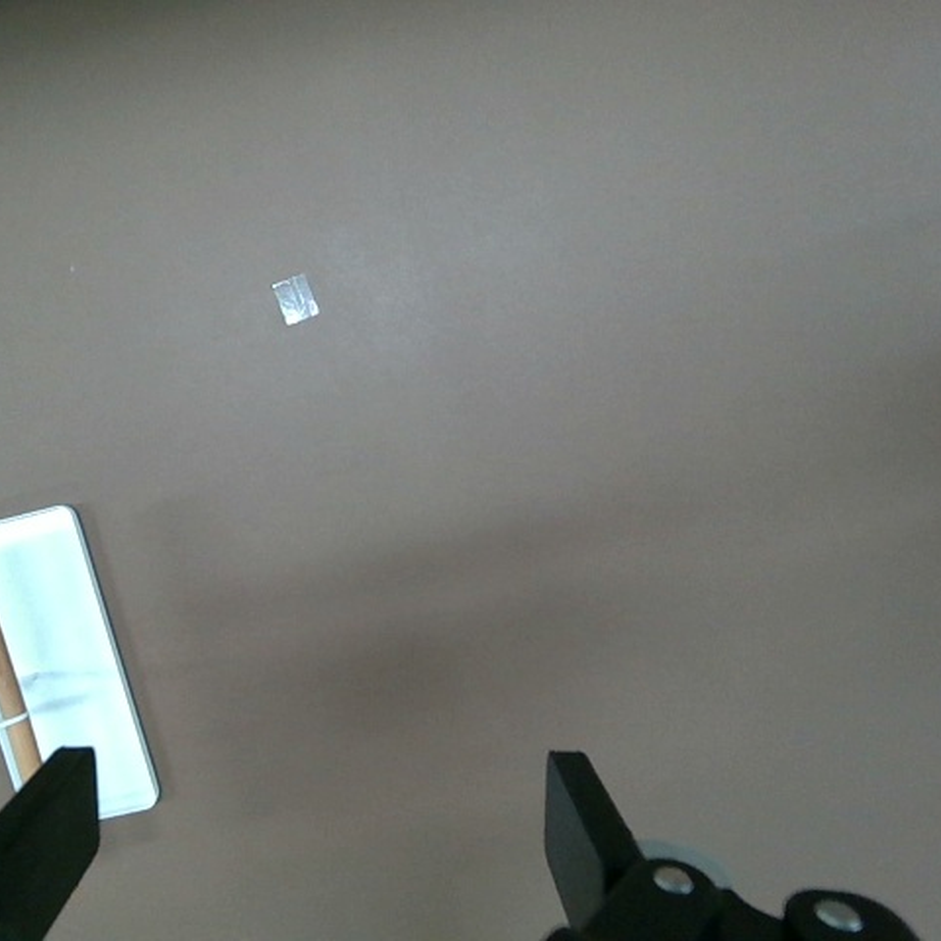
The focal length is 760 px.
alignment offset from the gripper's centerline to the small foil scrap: 4.5 centimetres to the left, 15.9 centimetres up
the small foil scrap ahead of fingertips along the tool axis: 38.6 centimetres
